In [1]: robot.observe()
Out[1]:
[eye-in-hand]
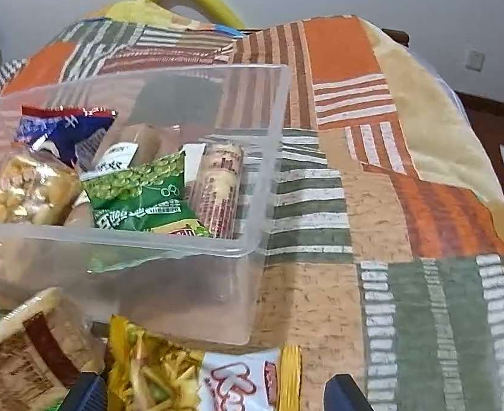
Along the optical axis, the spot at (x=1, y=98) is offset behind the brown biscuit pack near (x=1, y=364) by 16.0 cm.
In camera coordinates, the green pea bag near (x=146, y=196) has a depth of 17.3 cm.
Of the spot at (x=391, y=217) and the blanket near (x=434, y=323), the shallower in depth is the blanket near (x=434, y=323).
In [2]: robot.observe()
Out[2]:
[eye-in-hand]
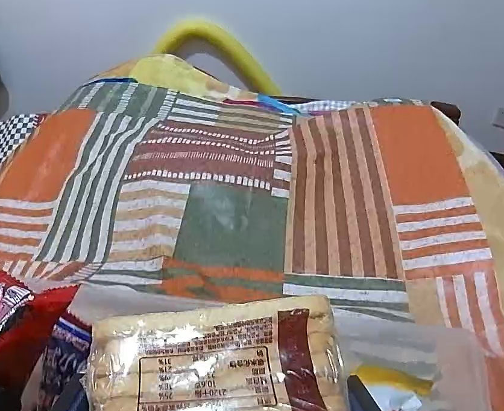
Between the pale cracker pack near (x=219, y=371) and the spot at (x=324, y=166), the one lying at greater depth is the spot at (x=324, y=166).
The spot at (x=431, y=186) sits 41.5 cm from the camera.
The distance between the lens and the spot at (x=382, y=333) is 14.2 cm.
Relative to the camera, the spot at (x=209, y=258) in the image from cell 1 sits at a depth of 12.0 cm.
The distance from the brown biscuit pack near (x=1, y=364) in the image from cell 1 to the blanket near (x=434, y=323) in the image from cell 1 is 19.0 cm.
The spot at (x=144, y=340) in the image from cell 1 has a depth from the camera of 12.6 cm.
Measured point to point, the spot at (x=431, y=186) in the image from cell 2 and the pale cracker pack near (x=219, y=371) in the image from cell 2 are 40.4 cm apart.
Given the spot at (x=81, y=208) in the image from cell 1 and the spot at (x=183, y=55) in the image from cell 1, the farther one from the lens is the spot at (x=183, y=55) in the image from cell 1.
